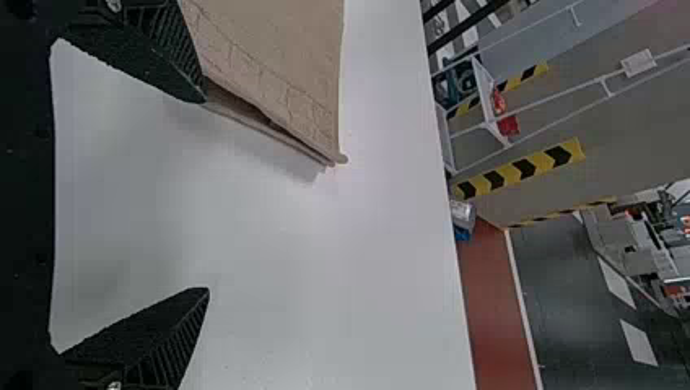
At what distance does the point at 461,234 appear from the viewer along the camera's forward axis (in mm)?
2164

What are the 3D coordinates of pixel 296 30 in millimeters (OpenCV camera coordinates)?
(-54, -167, 358)

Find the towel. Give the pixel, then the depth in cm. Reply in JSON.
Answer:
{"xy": [277, 56], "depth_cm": 31.6}

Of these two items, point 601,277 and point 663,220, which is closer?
point 601,277

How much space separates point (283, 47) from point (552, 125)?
79.85 inches

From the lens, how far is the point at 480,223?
264.5cm

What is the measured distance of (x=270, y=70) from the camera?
0.984ft

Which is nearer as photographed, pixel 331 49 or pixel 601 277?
pixel 331 49

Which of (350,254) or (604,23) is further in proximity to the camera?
(604,23)

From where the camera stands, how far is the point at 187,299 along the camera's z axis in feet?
0.567

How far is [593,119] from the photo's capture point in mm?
1904

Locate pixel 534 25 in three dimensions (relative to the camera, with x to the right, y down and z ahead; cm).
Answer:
(114.5, -104.8, 217.7)

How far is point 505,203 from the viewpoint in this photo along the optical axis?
8.061ft

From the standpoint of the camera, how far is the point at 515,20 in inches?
96.64

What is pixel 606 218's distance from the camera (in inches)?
222.21

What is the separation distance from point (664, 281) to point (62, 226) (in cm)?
1238.4

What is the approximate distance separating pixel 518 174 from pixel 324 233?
6.970 ft
